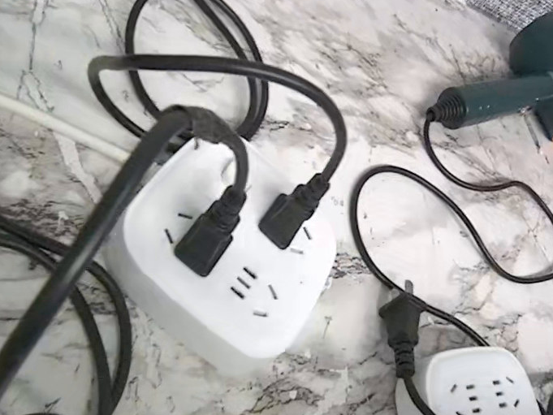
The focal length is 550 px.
In this image, the depth of the point at [218, 268] is roughly 0.250 metres.
In the real scene, the point at [321, 159] and the point at [218, 268] are separated by 0.137 metres, point to point.
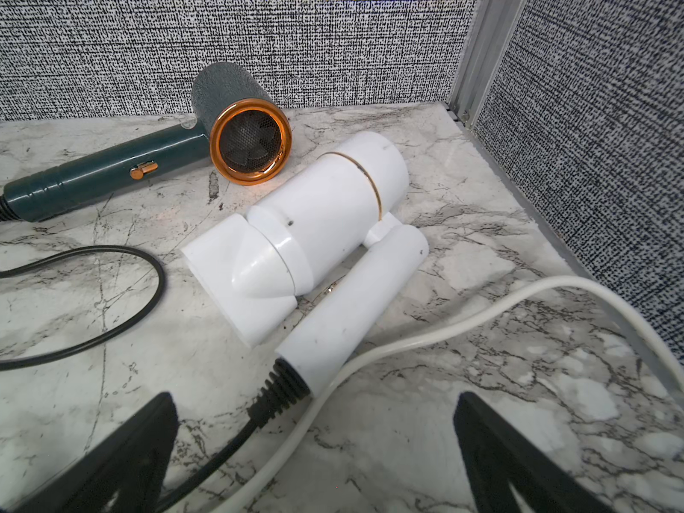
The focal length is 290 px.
In this image, the depth of the point at [63, 118] is roughly 0.342 metres.
In the real scene, the point at [63, 118] and the point at [264, 483] are separated by 0.473 metres, point to point.
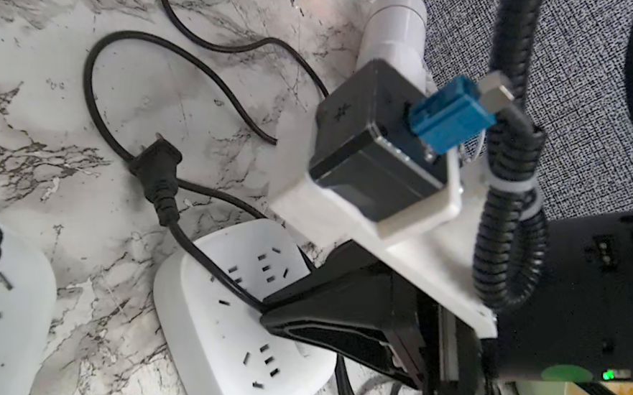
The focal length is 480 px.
In this image, the depth of the point at [420, 308] is roughly 0.190 metres.
In the real scene, the point at [118, 221] and the point at [420, 308] are separated by 0.150 metres, point to point.
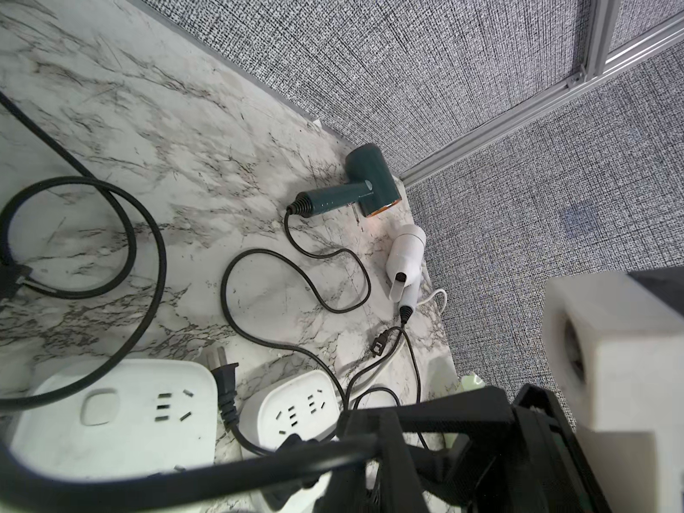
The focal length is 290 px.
In this image, the depth of the point at [655, 89] is roughly 0.529 metres.
In the real scene, the point at [612, 216] and the point at [352, 184] are separated by 0.556 metres, point to point.
